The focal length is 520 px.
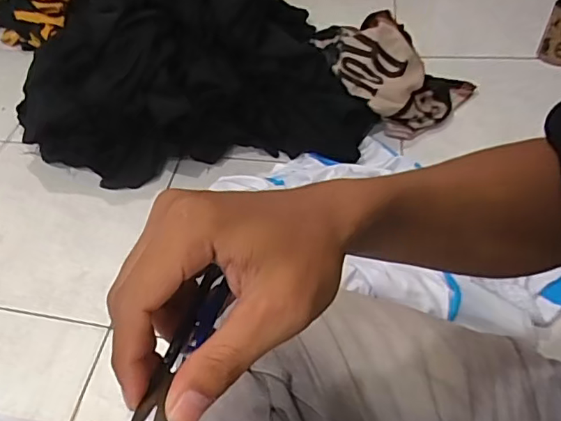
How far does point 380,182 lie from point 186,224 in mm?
131

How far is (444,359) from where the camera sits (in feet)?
1.637

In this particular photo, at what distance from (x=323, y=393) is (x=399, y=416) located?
0.064 metres

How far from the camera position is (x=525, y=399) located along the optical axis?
477 mm

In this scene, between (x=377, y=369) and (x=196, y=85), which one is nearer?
(x=377, y=369)

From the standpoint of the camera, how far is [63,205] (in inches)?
34.68

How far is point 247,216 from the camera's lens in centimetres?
22.7

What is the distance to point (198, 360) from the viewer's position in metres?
0.210

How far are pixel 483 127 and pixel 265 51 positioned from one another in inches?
16.30

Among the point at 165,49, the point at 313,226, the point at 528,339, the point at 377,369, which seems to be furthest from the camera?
the point at 165,49

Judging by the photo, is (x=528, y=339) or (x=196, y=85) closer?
(x=528, y=339)

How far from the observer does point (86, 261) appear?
795 mm

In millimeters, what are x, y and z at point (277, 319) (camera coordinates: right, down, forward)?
(-3, 44, 214)

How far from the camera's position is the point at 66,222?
2.796 ft

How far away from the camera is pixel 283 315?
21.5 cm

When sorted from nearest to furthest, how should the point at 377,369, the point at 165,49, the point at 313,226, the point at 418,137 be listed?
the point at 313,226 → the point at 377,369 → the point at 165,49 → the point at 418,137

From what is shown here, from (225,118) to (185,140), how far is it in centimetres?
8.4

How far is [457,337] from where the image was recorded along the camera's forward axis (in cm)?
52.4

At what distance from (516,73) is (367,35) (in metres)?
0.322

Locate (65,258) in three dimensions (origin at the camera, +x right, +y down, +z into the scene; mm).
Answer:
(-353, 78, 800)

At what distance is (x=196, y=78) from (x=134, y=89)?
113 mm

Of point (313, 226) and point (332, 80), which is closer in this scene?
point (313, 226)

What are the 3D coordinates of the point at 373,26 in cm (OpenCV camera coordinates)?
(16.2, -34.6, 101.7)
